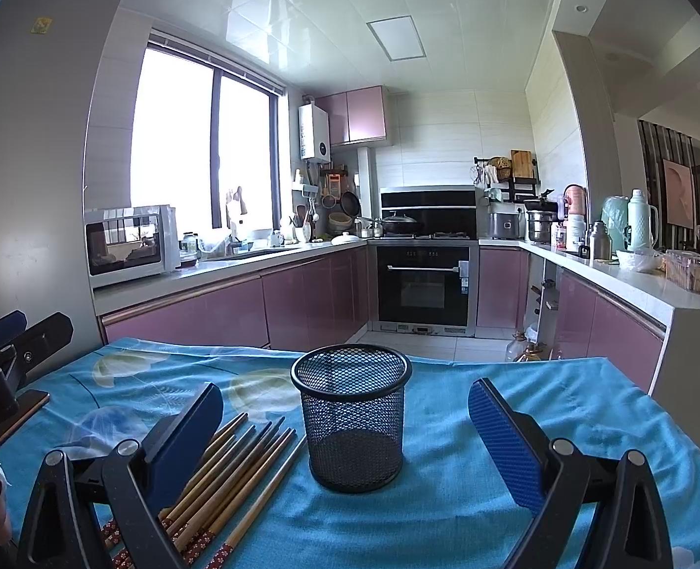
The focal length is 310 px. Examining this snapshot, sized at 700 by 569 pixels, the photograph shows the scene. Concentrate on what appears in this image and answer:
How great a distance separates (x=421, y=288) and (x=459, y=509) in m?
2.314

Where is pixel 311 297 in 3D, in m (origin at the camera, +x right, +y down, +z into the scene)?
(-0.217, 0.070, 1.691)

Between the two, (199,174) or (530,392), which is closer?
(530,392)

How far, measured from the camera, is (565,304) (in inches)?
40.22

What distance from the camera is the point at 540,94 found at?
1.752 m

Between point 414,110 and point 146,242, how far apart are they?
272.8cm

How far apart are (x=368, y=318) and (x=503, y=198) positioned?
1.667 m

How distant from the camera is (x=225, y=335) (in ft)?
3.440

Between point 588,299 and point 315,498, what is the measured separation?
0.998 metres

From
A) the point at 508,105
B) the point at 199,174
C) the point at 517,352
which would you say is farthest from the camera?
the point at 508,105

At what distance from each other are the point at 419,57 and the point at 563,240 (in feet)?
5.774

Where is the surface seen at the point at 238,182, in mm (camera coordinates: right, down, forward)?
(-824, -767, 2061)

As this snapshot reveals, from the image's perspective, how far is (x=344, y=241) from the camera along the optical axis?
2117mm

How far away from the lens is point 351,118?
2622 millimetres

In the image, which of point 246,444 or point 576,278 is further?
point 576,278

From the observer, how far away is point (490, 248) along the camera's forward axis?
2138mm

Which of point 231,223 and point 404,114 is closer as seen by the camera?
point 231,223

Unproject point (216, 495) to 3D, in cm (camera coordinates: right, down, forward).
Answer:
(-10.6, 16.7, 18.1)

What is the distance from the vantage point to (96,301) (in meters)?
0.579

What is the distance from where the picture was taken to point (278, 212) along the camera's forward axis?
99.08 inches

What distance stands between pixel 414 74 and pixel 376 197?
4.227ft

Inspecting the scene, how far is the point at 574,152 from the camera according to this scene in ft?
4.433

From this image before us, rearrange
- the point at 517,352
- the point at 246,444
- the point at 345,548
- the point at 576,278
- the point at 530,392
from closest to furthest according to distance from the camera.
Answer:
the point at 345,548, the point at 246,444, the point at 530,392, the point at 576,278, the point at 517,352
